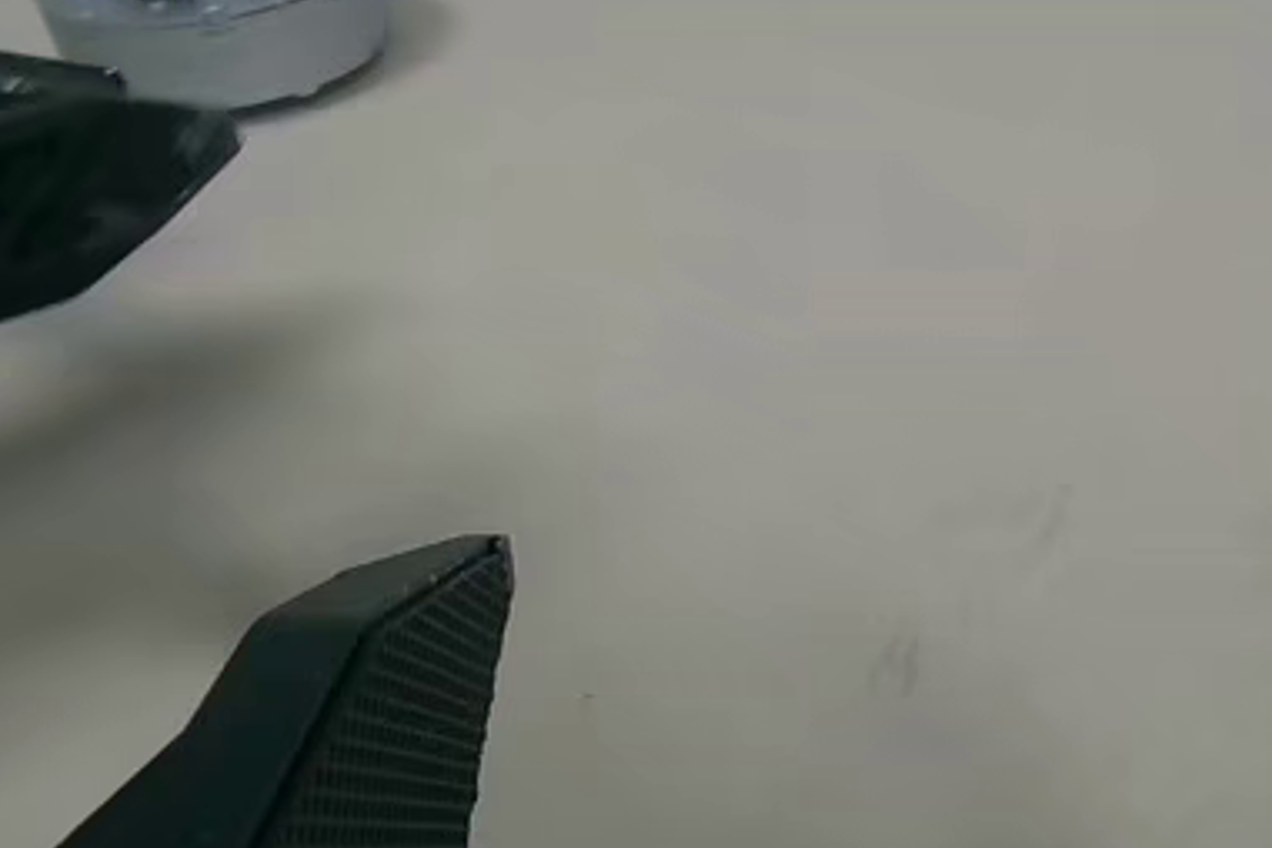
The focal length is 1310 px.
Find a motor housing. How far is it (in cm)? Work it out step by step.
Pixel: (212, 21)
Edge pixels: (38, 3), (388, 3)
Apparent size = 388 - 38 = 350 px
Physical size ≈ 8.2 cm
Distance from the camera = focal length * physical size / apparent size = 1310 * 8.2 / 350 = 30.7 cm
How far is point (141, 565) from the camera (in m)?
0.203
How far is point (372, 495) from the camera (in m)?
0.213
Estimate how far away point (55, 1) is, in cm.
31.1
